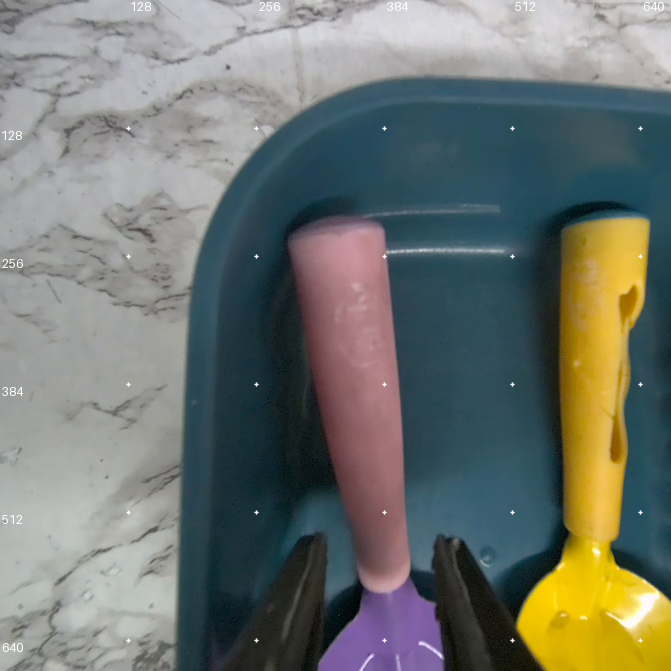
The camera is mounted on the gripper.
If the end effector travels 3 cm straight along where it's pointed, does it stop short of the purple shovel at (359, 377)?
no
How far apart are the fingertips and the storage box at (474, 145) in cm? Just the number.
10.1
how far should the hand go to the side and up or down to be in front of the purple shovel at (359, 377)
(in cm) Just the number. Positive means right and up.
[-0.5, +3.8]
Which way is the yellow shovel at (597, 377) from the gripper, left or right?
right
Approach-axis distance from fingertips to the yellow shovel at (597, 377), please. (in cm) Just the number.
4.1
